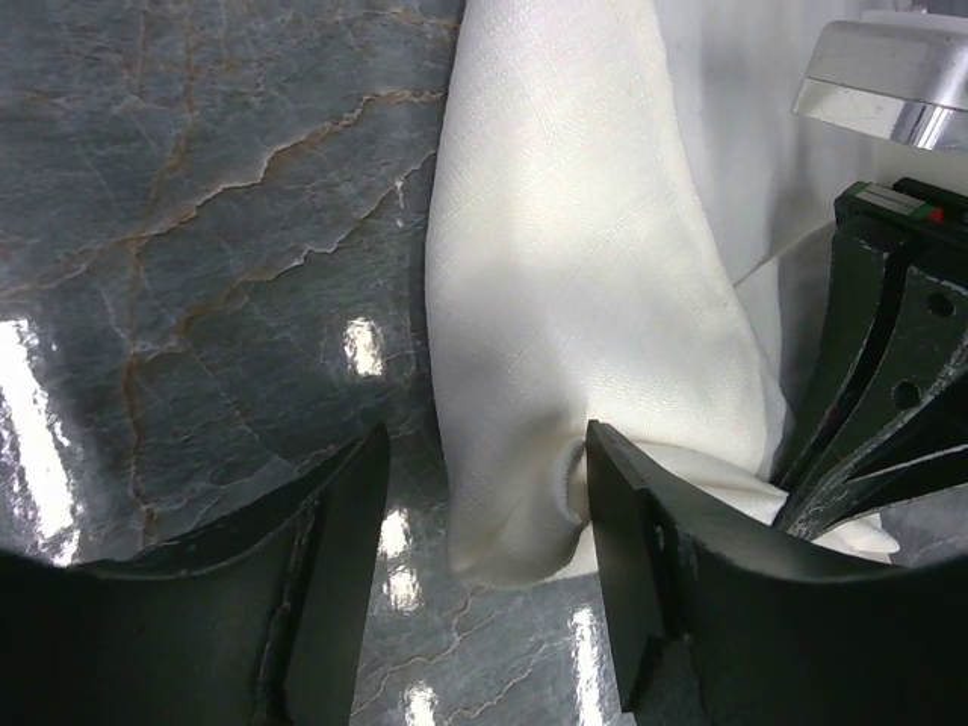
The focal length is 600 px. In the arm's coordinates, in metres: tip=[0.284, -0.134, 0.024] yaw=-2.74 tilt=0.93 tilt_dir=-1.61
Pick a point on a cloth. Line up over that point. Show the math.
Cloth: pixel (583, 303)
Where the gripper would land: (479, 437)
Error right in the picture ≈ 0.035 m
Error up in the picture ≈ 0.035 m
Picture right, in the arm's axes = (cos(yaw), sin(yaw)) = (cos(-2.74), sin(-2.74)) = (-0.920, -0.391)
Picture up, in the arm's axes = (-sin(yaw), cos(yaw)) = (0.391, -0.920)
Move = error right × picture right + error up × picture up = 0.035 × (-0.920, -0.391) + 0.035 × (0.391, -0.920) = (-0.019, -0.046) m
New position = tip + move = (0.284, -0.134) + (-0.019, -0.046) = (0.265, -0.180) m
Length of the move = √((-0.019)² + (-0.046)²) = 0.050 m
Lined up before moving (within 0.02 m)? 0.050 ≥ 0.02, so no
